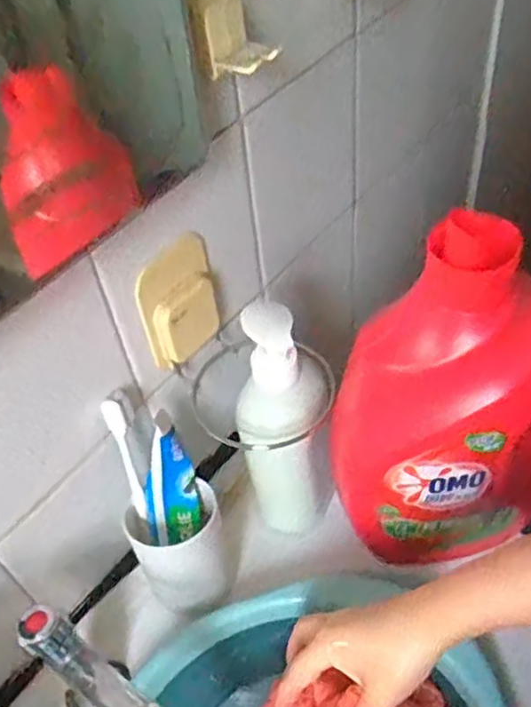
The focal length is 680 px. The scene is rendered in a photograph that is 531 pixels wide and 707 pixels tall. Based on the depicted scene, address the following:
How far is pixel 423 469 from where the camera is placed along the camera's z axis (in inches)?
17.60

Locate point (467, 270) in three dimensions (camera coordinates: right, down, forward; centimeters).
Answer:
(11.0, -4.4, 37.3)

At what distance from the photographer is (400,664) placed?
0.381 metres

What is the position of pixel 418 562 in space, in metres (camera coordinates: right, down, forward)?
(0.128, 0.175, 0.544)

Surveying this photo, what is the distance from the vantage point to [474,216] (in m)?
0.375

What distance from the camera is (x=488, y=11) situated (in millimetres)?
740

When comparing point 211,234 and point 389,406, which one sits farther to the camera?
point 211,234

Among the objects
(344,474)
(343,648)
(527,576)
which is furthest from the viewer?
(344,474)

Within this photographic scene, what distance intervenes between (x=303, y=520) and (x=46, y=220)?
322 mm

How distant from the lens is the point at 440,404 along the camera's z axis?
420 mm

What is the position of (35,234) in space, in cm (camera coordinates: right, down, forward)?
(-17.9, -9.0, 57.0)

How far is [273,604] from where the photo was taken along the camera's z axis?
0.512 meters

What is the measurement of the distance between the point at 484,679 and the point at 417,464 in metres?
0.172

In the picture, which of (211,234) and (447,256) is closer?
(447,256)

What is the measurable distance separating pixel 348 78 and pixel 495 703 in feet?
1.679

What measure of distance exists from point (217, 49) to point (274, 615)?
1.279ft

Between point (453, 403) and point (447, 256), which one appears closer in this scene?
point (447, 256)

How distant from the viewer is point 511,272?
381 millimetres

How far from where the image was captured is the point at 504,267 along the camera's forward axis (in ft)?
1.241

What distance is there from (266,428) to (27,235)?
0.245m

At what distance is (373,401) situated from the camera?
45.4 cm

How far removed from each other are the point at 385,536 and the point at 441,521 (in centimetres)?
4.7

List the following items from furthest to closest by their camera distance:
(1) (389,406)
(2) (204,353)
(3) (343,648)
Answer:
(2) (204,353), (1) (389,406), (3) (343,648)
